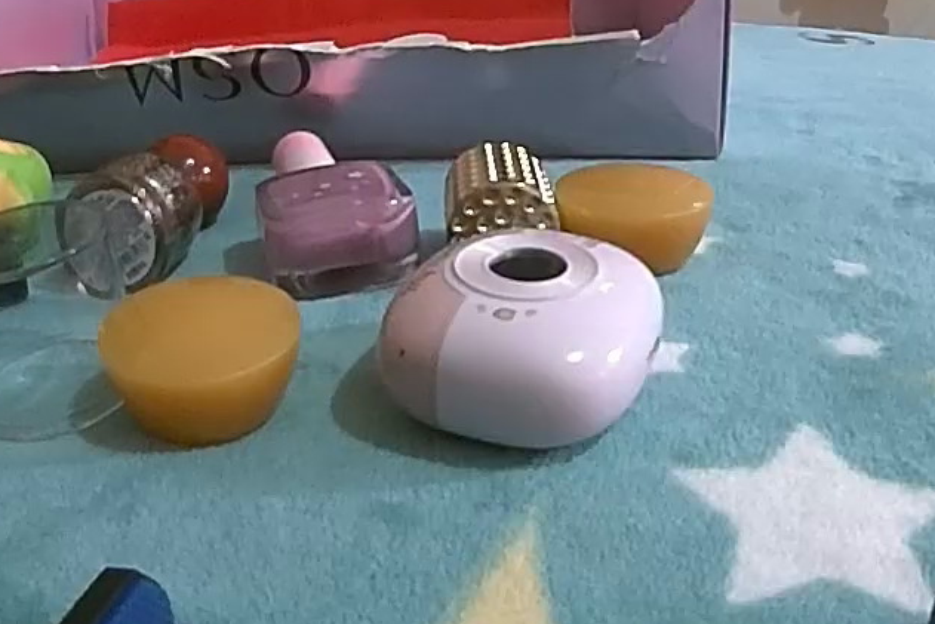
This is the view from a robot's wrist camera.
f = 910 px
Prompt: How much is the width of the pale pink round gadget @ column 523, row 340?
Response: I'd put it at 4.5 centimetres.

Prompt: Estimate the distance that separates the purple nail polish bottle @ column 338, row 221 and the pale pink round gadget @ column 523, row 340.
Response: It comes to 7.5 centimetres.

Prompt: How wide does the purple nail polish bottle @ column 338, row 221 measure?
Response: About 3.6 centimetres across.

Prompt: Camera-to-purple nail polish bottle @ column 338, row 221 range?
Response: Roughly 19.8 centimetres from the viewpoint.

Prompt: Ranking the amber puck @ column 197, row 357 and the gold studded cylinder @ column 501, row 191 by distance from the camera, which comes out farther?
Response: Farther: the gold studded cylinder

Prompt: From where this photo was taken, how far away is the pale pink round gadget @ column 523, row 340?
Response: I'd say 14.1 centimetres.

